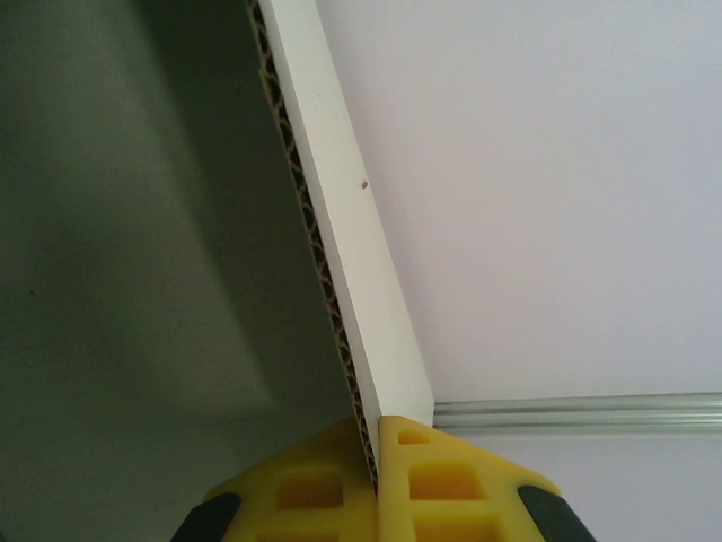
1. How distant is the surface at (x=486, y=268) from the surface at (x=358, y=112)?
7.9 inches
2. I'd like the distance from the camera to the surface at (x=389, y=68).
14.7 inches
3. nearer the camera? the surface at (x=358, y=112) or the surface at (x=484, y=324)
The surface at (x=358, y=112)
4. Range to the surface at (x=561, y=294)?
17.6 inches
